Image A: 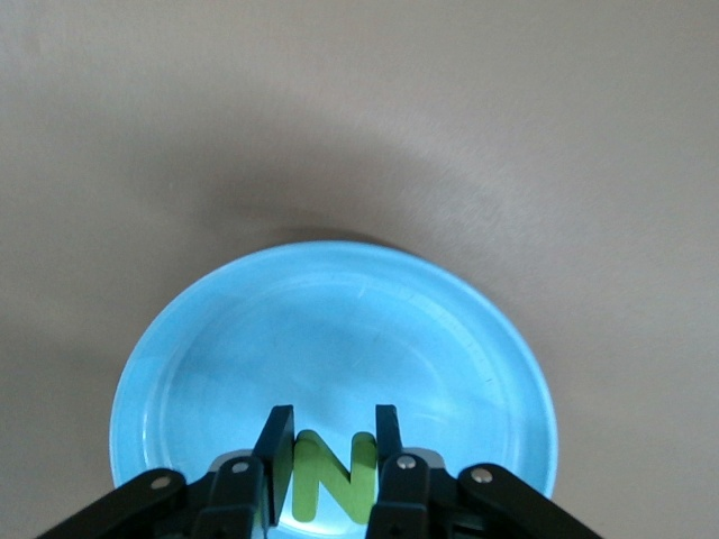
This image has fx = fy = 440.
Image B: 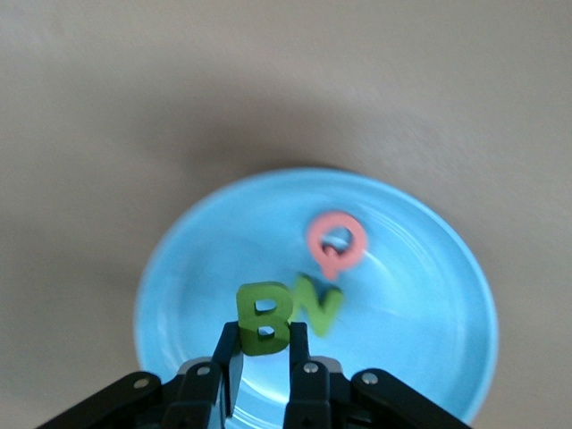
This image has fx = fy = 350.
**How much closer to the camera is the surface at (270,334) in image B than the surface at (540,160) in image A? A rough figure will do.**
4 cm

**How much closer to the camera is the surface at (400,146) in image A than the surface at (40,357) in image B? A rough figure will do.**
4 cm

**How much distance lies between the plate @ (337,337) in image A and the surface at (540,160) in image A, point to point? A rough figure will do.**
12 cm

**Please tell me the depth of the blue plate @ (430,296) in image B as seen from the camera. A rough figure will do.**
20 cm

